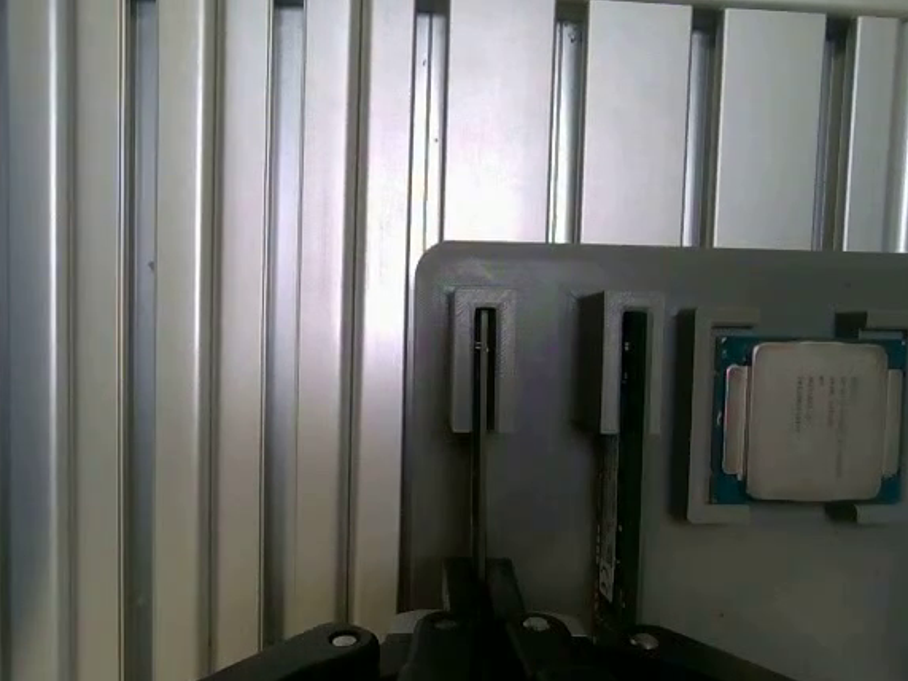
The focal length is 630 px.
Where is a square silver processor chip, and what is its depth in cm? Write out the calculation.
Location: (818, 393)
Edge pixels: (812, 502), (820, 343)
Apparent size = sqrt((820 - 812)^2 + (502 - 343)^2) = 159 px
Actual size: about 4.2 cm
Depth = focal length * actual size / apparent size = 630 * 4.2 / 159 = 16.6 cm
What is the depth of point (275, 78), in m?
0.177
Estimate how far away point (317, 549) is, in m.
0.181
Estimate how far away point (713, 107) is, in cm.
18.2
